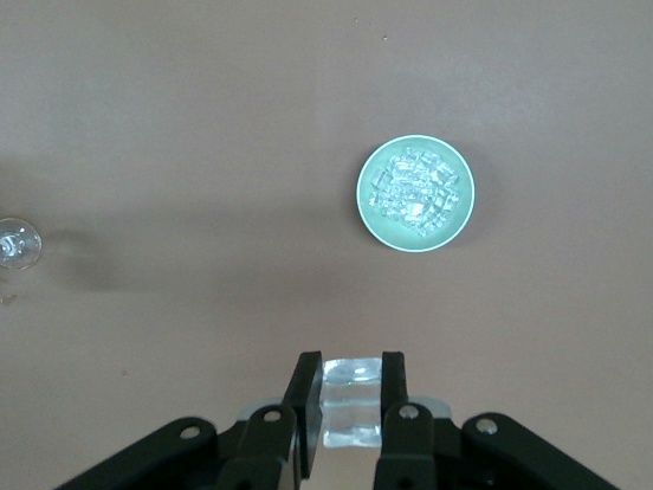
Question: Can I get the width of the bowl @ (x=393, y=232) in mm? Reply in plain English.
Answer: About 138 millimeters.

